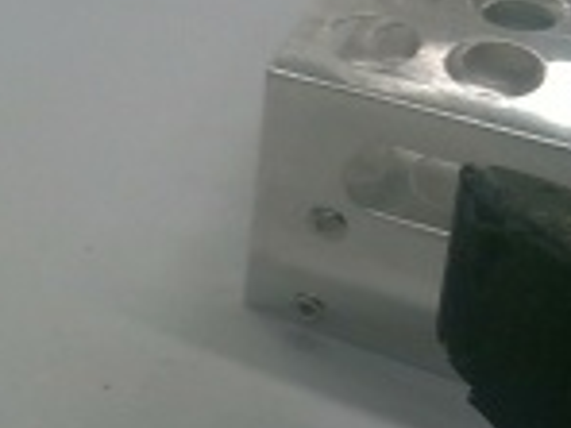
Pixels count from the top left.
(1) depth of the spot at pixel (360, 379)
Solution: 20.6cm
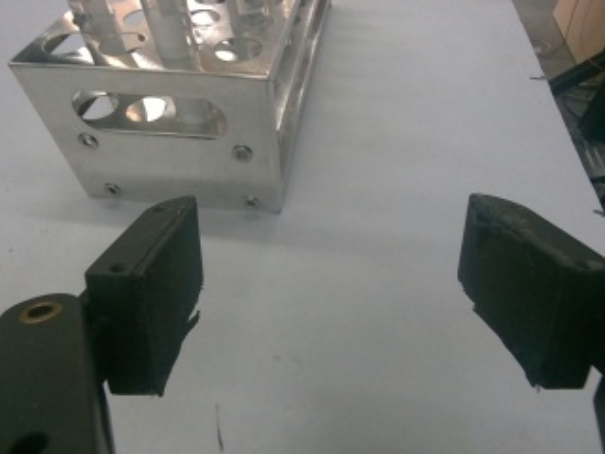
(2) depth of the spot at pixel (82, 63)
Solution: 15.3cm
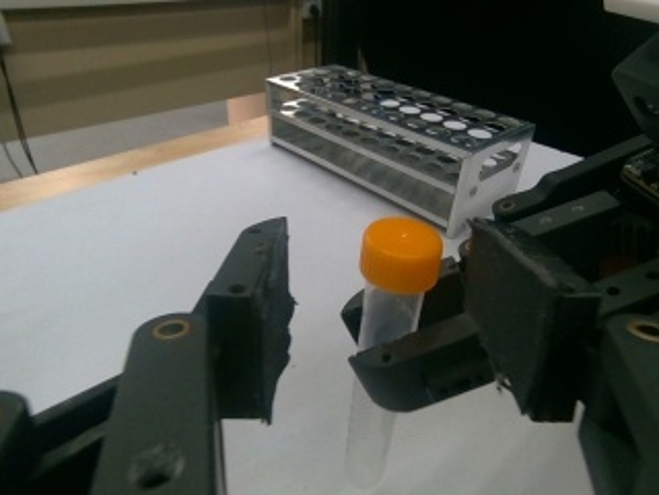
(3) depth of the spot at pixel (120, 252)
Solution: 33.1cm
